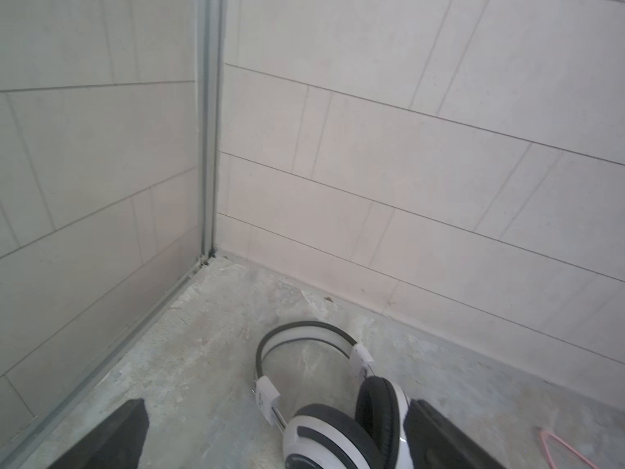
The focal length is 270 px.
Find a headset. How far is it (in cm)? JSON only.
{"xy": [339, 450], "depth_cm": 25.6}
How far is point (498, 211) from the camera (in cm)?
41.0
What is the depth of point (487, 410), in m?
0.421
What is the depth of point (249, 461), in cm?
31.8
